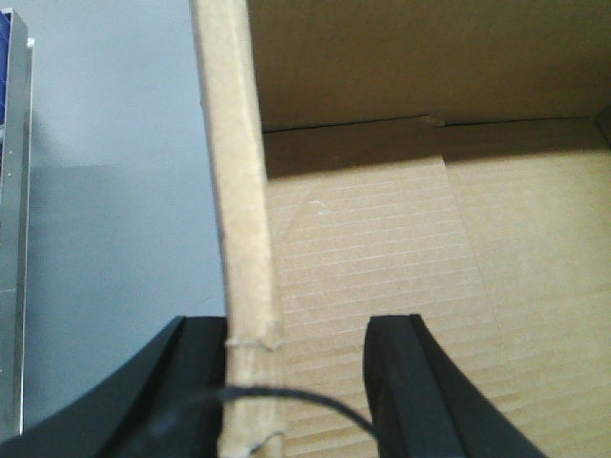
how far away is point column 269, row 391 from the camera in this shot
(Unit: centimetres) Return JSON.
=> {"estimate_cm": 8.7}
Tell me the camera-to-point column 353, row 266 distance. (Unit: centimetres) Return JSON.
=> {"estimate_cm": 30.0}
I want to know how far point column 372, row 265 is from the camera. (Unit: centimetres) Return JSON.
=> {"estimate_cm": 29.9}
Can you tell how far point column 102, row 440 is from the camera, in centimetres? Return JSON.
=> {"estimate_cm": 6.3}
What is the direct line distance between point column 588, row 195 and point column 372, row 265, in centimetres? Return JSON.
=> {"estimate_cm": 17.8}
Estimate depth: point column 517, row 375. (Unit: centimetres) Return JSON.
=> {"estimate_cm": 28.8}
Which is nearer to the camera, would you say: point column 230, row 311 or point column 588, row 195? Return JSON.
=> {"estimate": "point column 230, row 311"}
